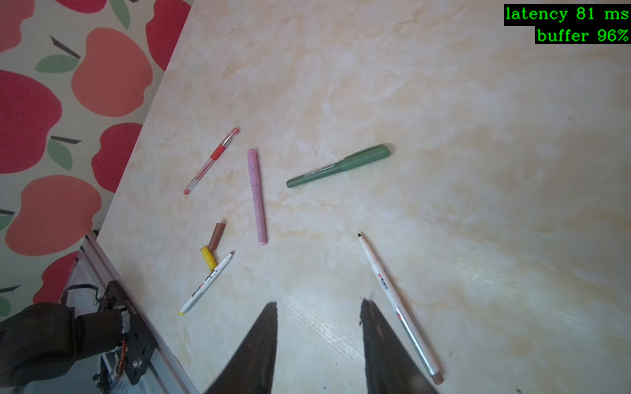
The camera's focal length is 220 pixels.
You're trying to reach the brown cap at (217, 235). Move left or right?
left
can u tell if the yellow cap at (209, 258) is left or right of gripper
left
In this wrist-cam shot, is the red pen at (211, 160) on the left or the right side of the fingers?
left
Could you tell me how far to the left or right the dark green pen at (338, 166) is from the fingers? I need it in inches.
1.1 inches to the right
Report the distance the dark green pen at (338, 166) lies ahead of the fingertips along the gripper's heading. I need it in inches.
7.3 inches
